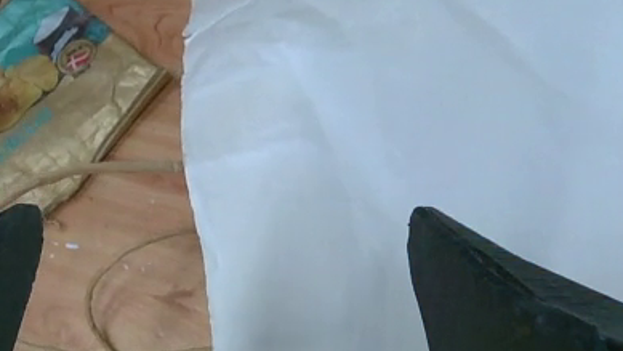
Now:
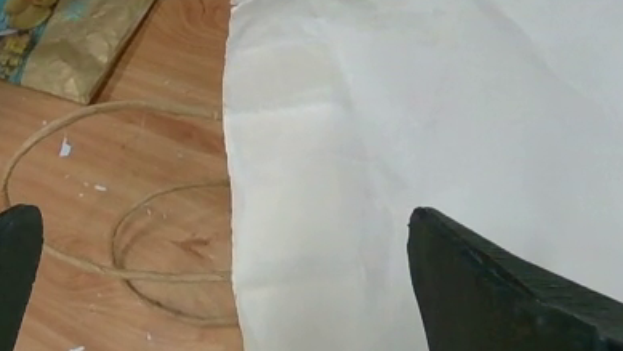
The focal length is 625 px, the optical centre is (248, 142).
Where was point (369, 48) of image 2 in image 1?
[336, 72]
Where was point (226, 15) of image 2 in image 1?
[181, 47]
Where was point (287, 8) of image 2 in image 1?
[242, 36]
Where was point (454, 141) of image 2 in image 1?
[441, 168]
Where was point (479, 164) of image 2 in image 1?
[473, 191]
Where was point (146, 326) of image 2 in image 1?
out of view
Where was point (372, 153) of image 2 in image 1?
[353, 191]
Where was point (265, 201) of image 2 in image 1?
[240, 261]
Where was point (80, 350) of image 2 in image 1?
out of view
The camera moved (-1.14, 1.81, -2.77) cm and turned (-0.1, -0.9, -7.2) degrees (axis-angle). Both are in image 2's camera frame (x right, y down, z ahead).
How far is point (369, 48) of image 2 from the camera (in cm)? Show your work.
Same point in image 1: (336, 72)
Lens distortion: small
With the camera's turn undone = (336, 72) rotated by (0.1, 0.9, 7.2) degrees = (354, 83)
Disparity in y = 83 - 48 = 35 px
Pixels from centre = 83 - 142 = -59 px
Depth = (focal length * move down - pixels from centre * move ahead) / disparity = (625 * 1.81 - (-59) * (-2.77)) / 35 = (1131.25 - 163.43) / 35 = 967.82 / 35 = 27.7 cm
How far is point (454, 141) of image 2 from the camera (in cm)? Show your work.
Same point in image 1: (441, 168)
Lens distortion: small
With the camera's turn undone = (441, 168) rotated by (0.1, 0.9, 7.2) degrees = (447, 192)
Disparity in y = 192 - 141 = 51 px
Pixels from centre = 192 - 142 = 50 px
Depth = (focal length * move down - pixels from centre * move ahead) / disparity = (625 * 1.81 - 50 * (-2.77)) / 51 = (1131.25 - (-138.5)) / 51 = 1269.75 / 51 = 24.9 cm
